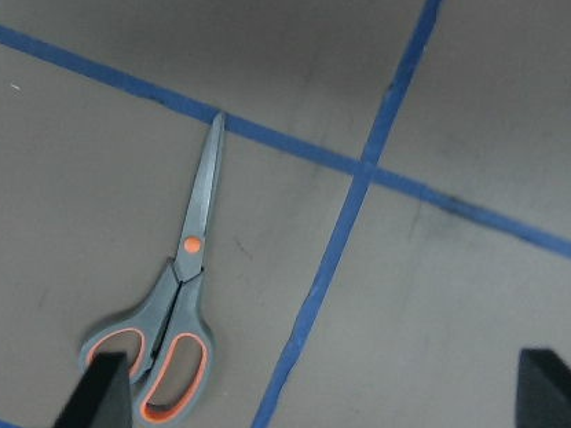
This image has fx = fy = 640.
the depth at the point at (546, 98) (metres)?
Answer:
0.369 m.
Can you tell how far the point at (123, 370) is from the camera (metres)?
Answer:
0.143 m.
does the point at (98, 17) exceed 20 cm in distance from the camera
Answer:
Yes.
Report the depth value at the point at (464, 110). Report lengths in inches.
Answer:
14.6 in.
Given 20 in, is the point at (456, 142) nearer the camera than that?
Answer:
Yes.
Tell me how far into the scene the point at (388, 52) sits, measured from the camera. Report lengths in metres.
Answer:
0.363 m.
